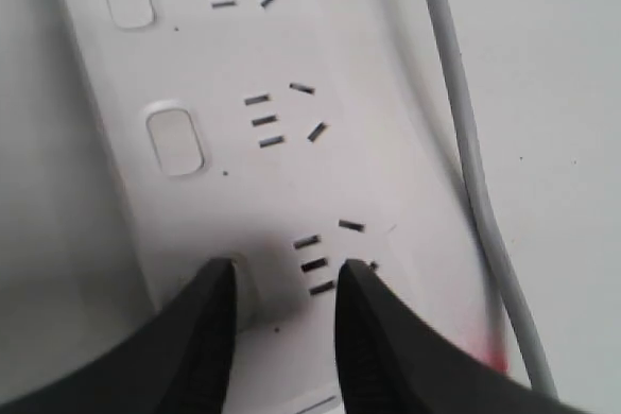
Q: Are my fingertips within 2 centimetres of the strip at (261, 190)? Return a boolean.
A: False
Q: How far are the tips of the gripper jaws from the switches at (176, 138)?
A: 5.5 centimetres.
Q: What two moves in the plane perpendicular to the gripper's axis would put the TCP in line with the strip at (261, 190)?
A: To line the gripper up with the strip at (261, 190) in its own frame, it should move 0.6 centimetres to the left and 2.1 centimetres up.
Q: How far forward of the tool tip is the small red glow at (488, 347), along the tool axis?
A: It's 5.2 centimetres.
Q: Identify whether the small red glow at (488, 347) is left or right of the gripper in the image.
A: Right.
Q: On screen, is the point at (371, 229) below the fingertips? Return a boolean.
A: False.
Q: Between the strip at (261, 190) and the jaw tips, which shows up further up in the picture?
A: The strip at (261, 190) is further up in the picture.
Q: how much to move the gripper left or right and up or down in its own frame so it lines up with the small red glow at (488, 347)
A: You'd move 7.3 centimetres to the right and 4.8 centimetres down.
